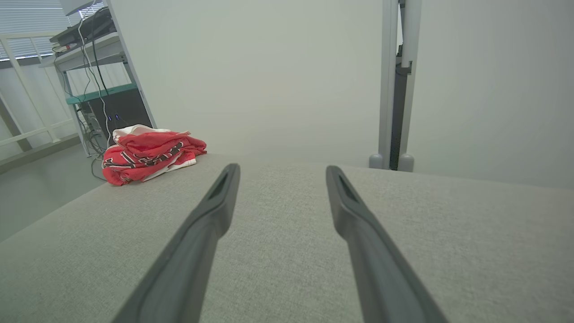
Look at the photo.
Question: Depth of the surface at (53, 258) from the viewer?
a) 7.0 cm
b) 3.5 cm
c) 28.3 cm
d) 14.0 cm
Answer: c) 28.3 cm

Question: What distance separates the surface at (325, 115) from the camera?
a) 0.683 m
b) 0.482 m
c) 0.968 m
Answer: a) 0.683 m

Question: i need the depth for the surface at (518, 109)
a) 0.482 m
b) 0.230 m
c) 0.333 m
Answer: a) 0.482 m

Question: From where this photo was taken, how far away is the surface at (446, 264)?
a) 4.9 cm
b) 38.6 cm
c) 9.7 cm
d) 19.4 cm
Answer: d) 19.4 cm

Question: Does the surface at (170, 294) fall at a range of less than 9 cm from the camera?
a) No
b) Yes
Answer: b) Yes

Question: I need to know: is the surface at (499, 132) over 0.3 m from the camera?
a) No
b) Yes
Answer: b) Yes

